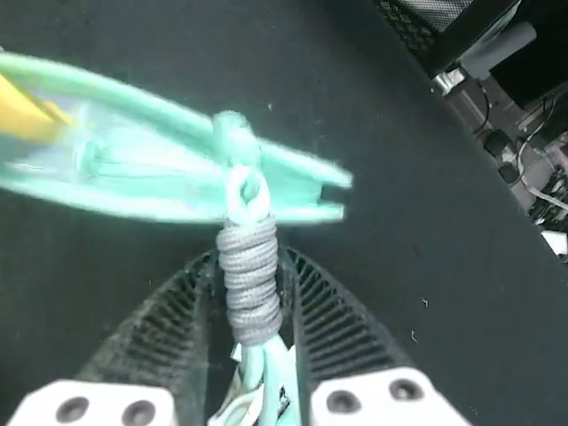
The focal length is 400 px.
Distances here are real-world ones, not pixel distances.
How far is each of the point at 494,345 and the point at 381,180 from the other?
18.1cm

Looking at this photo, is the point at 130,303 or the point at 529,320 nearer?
the point at 130,303

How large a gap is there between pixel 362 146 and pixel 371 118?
0.114 ft

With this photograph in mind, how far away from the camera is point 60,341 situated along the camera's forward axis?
26.8 cm

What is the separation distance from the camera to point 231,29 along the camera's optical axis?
38.3 centimetres

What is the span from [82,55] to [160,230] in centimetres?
16.0

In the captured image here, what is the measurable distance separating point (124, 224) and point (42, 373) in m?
0.110

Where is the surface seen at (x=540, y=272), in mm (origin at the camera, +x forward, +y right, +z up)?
(407, 262, -67)

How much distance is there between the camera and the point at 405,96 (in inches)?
16.67

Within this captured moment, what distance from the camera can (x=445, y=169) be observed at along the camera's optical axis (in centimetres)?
41.0

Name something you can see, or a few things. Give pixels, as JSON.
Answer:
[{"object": "zip pull cord", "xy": [249, 292]}, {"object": "slider", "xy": [233, 133]}]

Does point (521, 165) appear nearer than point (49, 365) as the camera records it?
No

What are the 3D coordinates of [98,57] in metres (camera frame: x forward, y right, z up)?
(0.335, -0.149, 0.123)

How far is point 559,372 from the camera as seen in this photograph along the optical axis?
37.9 cm

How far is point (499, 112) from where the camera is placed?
1.518 meters

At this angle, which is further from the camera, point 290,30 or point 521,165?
point 521,165

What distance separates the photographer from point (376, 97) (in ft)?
1.352

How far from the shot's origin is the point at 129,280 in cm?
29.2
